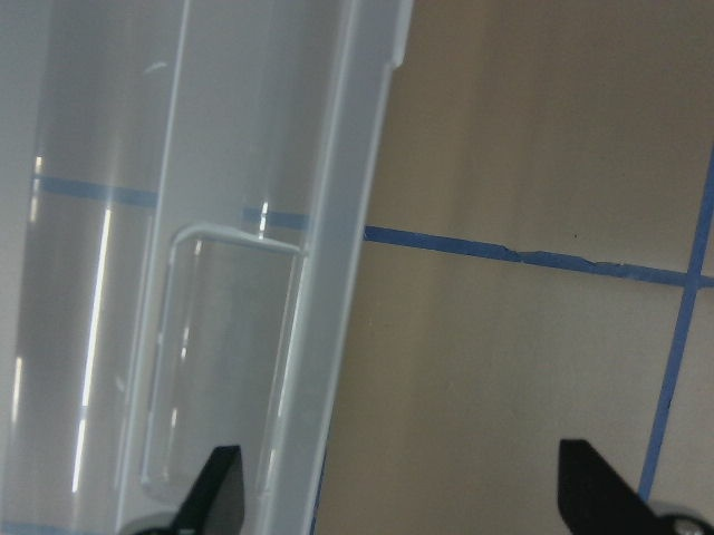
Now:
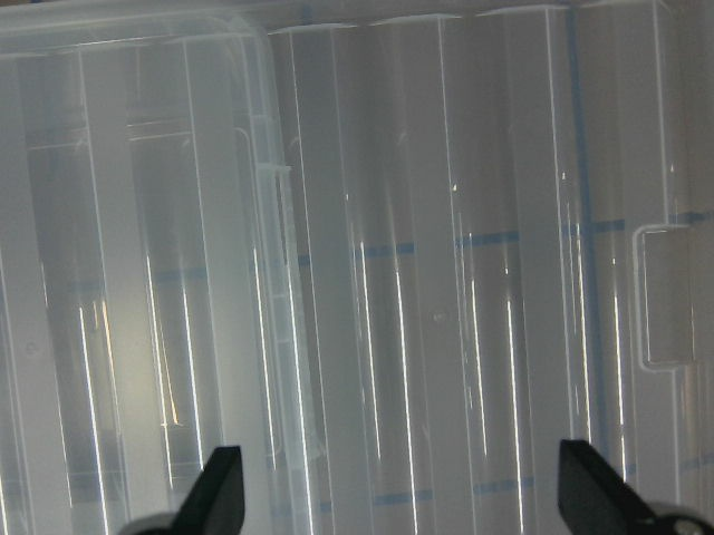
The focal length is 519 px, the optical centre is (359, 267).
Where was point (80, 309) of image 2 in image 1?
out of view
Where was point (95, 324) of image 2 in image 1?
out of view
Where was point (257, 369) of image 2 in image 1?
out of view
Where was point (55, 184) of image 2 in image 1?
out of view
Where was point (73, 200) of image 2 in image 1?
out of view
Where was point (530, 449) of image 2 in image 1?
hidden
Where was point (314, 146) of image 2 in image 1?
out of view
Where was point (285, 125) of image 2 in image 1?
out of view
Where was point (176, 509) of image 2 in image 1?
on the gripper
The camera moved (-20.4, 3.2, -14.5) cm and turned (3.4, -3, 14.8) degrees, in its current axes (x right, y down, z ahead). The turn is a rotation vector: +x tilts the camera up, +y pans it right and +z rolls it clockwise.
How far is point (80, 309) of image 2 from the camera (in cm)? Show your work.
Match in image 1: out of view, so can't triangulate
Depth by eye ≈ 48.1 cm
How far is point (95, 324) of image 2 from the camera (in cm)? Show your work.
Match in image 1: out of view, so can't triangulate
Depth by eye ≈ 48.2 cm
